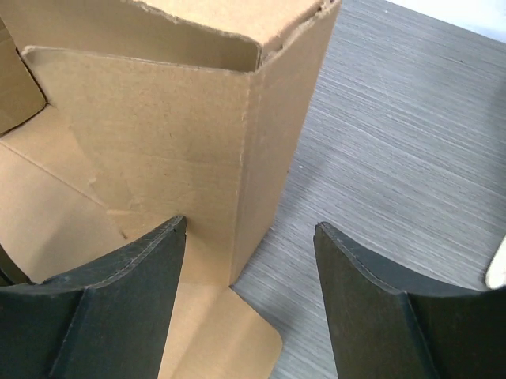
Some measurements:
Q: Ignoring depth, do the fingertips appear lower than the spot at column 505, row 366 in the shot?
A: no
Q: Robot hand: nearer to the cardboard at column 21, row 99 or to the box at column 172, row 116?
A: box
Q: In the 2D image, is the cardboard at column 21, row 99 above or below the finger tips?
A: above
